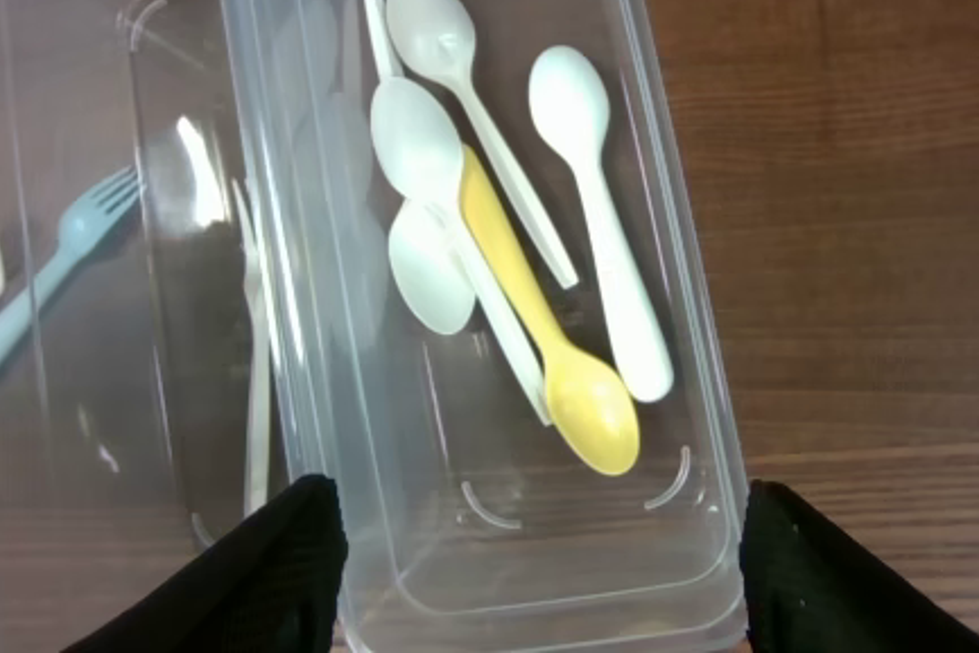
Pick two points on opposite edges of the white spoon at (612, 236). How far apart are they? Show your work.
True span ≈ 15.3 cm
Edge pixels: (551, 51), (665, 394)
Apparent span = √((665 − 551)² + (394 − 51)²) = 361 px
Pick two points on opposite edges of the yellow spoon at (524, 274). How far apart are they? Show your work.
True span ≈ 15.2 cm
Edge pixels: (464, 153), (623, 472)
Apparent span = √((623 − 464)² + (472 − 153)²) = 356 px
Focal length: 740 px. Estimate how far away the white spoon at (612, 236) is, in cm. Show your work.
Distance = focal length × true span ÷ apparent span = 740 × 15.3 ÷ 361 = 31.4 cm
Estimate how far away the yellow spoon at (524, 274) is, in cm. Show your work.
Distance = focal length × true span ÷ apparent span = 740 × 15.2 ÷ 356 = 31.6 cm
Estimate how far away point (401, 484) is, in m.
0.33
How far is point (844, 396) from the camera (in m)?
0.30
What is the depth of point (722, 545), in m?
0.30
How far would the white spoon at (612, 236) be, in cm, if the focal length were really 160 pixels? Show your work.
Distance = focal length × true span ÷ apparent span = 160 × 15.3 ÷ 361 = 6.8 cm
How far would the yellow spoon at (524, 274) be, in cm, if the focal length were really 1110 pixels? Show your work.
Distance = focal length × true span ÷ apparent span = 1110 × 15.2 ÷ 356 = 47.4 cm
